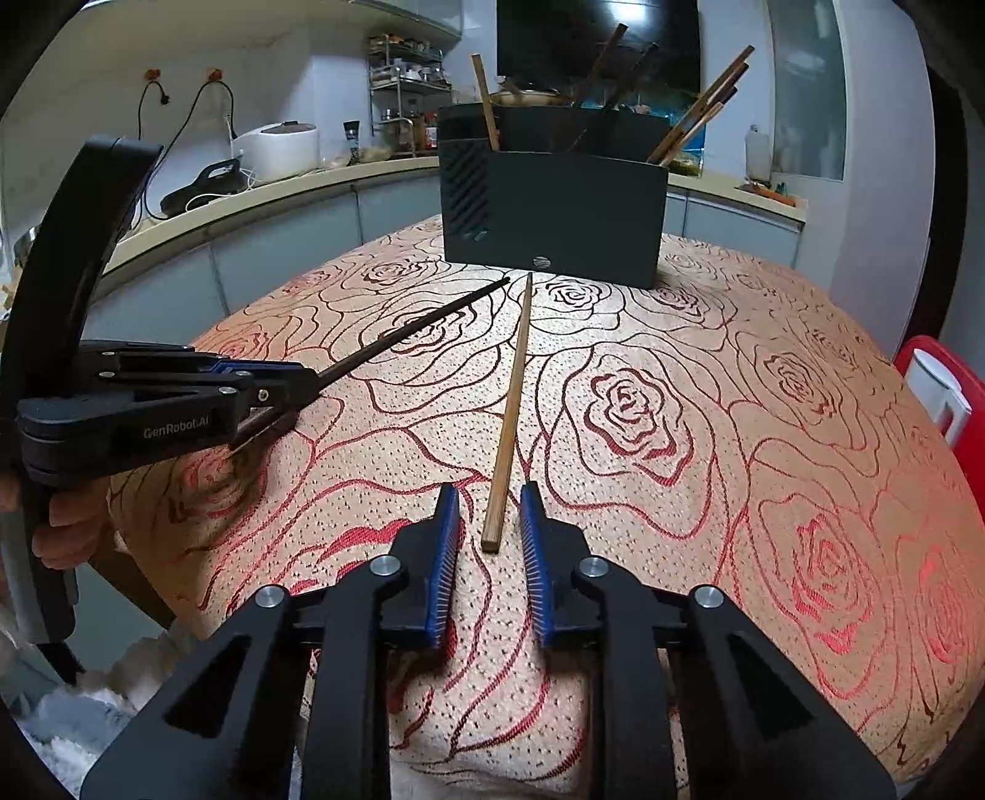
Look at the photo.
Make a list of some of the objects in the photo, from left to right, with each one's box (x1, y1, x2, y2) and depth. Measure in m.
white rice cooker: [234, 121, 321, 183]; 0.820 m
wooden chopstick: [481, 274, 533, 553]; 0.117 m
clear plastic bottle: [746, 125, 772, 183]; 0.943 m

